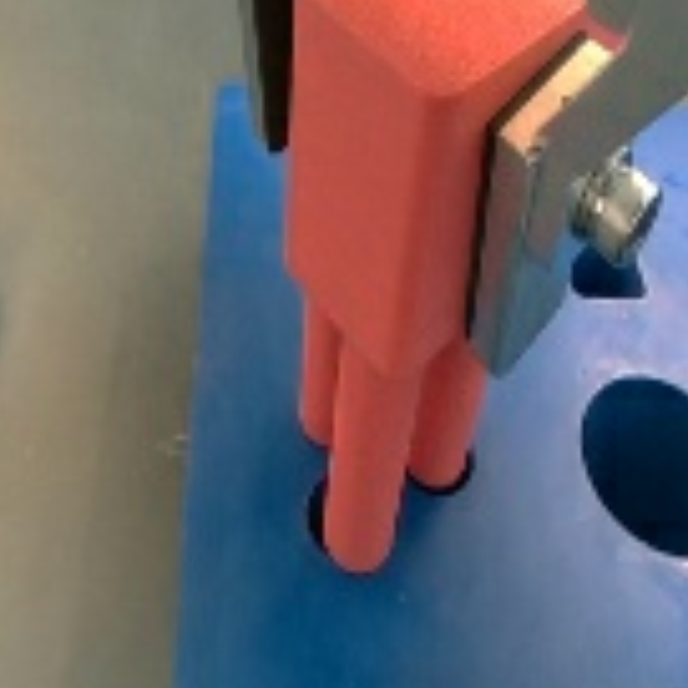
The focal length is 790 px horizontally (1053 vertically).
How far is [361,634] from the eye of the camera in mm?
167

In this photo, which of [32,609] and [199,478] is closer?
[199,478]

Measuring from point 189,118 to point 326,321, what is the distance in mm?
188

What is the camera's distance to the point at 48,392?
0.259 meters

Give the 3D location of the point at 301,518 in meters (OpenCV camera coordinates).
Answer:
(-0.010, 0.030, 0.182)

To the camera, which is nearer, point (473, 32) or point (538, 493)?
point (473, 32)

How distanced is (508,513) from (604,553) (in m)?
0.023

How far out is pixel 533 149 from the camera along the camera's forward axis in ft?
0.377

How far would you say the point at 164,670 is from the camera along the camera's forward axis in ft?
0.697

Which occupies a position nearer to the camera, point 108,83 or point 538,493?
point 538,493

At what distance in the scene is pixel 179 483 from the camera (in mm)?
244

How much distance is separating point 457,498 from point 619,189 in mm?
84

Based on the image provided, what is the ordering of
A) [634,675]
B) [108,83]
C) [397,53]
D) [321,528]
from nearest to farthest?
[397,53] < [634,675] < [321,528] < [108,83]

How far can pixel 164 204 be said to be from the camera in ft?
1.021

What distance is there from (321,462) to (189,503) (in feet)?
0.104

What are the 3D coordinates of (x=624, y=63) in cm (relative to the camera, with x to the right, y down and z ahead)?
(3.7, -2.8, 10.4)

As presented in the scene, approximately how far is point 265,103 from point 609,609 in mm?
112

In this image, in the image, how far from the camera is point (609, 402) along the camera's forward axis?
0.707 ft

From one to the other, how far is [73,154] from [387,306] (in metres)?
0.228

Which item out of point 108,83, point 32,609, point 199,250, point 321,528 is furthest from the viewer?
point 108,83

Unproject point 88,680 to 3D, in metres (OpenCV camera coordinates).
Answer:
(-0.068, 0.067, 0.210)

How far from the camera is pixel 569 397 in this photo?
207 millimetres

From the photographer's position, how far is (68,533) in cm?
23.2
